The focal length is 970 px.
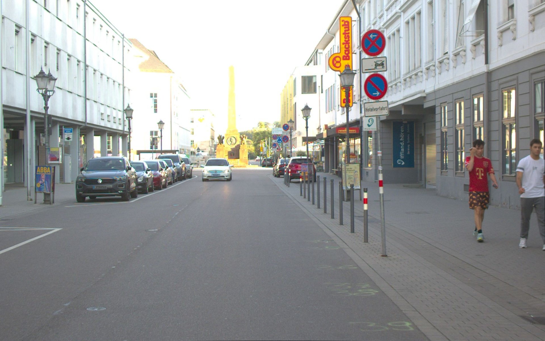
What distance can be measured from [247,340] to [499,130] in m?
20.6

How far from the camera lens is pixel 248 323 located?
9.10 meters

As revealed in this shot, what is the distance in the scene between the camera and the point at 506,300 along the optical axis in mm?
10874

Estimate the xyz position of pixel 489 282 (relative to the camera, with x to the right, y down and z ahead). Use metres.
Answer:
(2.76, 1.45, 12.30)

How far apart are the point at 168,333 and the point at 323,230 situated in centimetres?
1168

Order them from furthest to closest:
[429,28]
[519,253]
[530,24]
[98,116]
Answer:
1. [98,116]
2. [429,28]
3. [530,24]
4. [519,253]

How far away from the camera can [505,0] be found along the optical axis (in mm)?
26744

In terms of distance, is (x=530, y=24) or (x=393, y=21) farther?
(x=393, y=21)

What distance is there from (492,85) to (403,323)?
20.2 m

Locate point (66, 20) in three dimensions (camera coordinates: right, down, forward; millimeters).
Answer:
(-11126, -7902, 53019)

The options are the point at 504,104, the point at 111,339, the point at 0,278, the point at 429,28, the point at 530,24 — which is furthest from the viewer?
the point at 429,28

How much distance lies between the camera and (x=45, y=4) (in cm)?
4790

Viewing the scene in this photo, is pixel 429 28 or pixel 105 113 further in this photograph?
pixel 105 113

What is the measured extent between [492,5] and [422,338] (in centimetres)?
2245

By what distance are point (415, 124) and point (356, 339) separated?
142 feet

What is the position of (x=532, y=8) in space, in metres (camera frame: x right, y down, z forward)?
(6.50, -3.91, 24.16)

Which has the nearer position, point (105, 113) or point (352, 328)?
point (352, 328)

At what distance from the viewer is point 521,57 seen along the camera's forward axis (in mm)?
25131

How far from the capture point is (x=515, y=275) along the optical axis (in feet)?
41.6

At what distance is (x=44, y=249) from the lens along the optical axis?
1614 cm

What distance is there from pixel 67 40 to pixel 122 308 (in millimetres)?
45269

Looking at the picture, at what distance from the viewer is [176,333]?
28.0 ft

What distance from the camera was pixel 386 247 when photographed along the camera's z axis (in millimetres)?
16507
